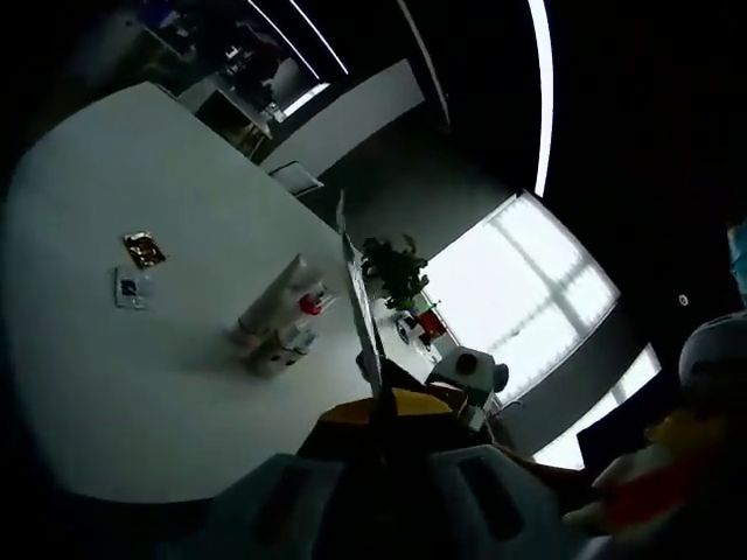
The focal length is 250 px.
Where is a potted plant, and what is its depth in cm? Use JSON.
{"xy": [390, 268], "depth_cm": 111.1}
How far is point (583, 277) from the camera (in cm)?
198.3
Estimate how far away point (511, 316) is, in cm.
224.8
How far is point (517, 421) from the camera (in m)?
1.816
